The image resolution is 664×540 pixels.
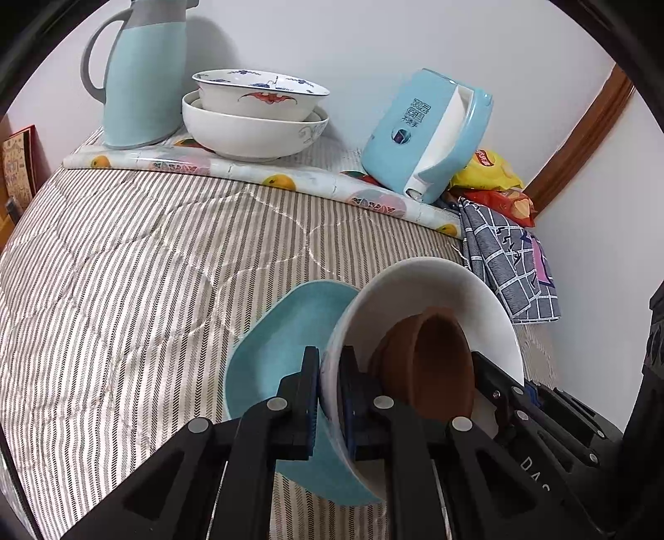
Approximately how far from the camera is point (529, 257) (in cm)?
35.2

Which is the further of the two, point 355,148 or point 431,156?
point 355,148

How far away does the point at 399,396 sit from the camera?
9.1cm

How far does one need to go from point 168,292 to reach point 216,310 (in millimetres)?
45

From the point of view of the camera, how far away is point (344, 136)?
0.411 metres

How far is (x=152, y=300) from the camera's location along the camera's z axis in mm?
171

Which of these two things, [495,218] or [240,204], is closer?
[240,204]

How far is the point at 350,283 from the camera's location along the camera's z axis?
0.249m

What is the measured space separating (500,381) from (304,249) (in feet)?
0.670

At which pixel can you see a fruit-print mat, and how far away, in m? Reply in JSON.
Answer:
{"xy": [233, 166], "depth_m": 0.248}

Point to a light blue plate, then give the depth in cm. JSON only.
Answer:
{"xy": [282, 353], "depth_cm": 16.7}

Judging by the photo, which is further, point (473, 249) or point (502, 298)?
point (473, 249)

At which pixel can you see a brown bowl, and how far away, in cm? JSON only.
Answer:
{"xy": [440, 362], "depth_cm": 13.2}

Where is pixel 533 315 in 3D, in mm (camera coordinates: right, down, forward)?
(371, 48, 347)

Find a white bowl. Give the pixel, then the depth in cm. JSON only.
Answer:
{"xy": [436, 287], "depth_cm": 13.7}

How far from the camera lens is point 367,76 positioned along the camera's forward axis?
1.023 ft

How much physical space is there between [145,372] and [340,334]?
0.155 metres

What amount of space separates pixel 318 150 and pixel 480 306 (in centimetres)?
34.6

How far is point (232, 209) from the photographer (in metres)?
0.243

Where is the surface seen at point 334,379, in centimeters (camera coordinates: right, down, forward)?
(0.2, 3.2, 8.5)

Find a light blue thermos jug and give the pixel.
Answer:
(137, 79)

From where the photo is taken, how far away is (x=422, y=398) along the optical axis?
12.4cm
